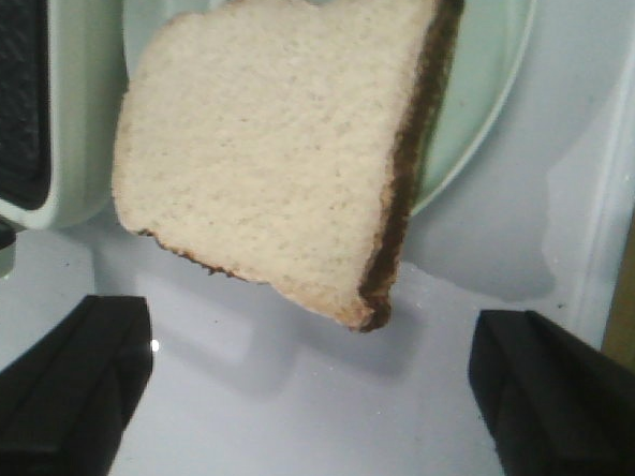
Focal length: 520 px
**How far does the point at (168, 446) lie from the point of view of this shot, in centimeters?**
30.8 cm or so.

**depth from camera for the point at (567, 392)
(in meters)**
The camera is 0.083 m from the point at (567, 392).

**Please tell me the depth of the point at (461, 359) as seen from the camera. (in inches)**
I'd say 7.2 in.

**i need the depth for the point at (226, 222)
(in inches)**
I'd estimate 7.3 in.

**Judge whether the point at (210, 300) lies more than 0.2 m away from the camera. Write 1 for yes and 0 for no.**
1

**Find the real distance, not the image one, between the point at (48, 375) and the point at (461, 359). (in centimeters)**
approx 13.8 cm

